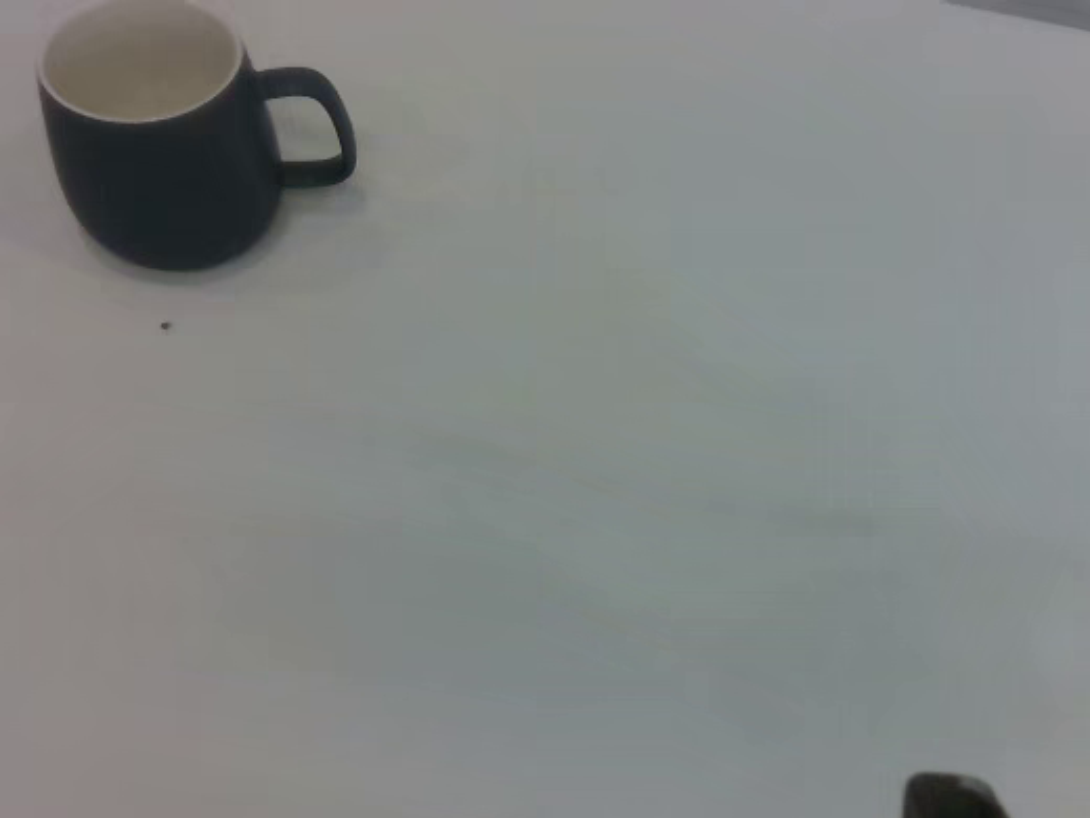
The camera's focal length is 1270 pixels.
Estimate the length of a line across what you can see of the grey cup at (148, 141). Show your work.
Actual size ≈ 10.0 cm
Endpoints: (68, 200), (252, 66)
Size in the image = sqrt((252 - 68)^2 + (200 - 66)^2) = 228 px
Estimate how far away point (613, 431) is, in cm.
54.5
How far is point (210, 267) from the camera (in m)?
0.57
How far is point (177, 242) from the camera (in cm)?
54.7
